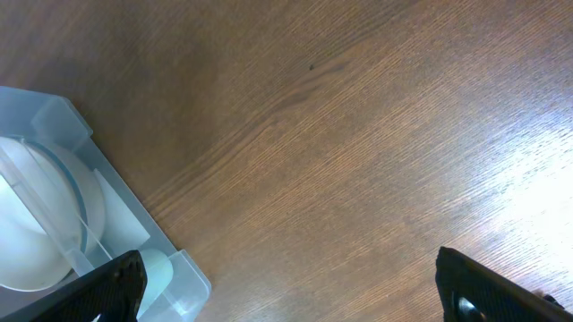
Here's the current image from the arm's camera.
the spot at pixel 375,27 observed depth	29.6 cm
far object the spot at pixel 40,191 vs the spot at pixel 212,275	The spot at pixel 212,275
closest to lens, the spot at pixel 486,233 or the spot at pixel 163,79	The spot at pixel 486,233
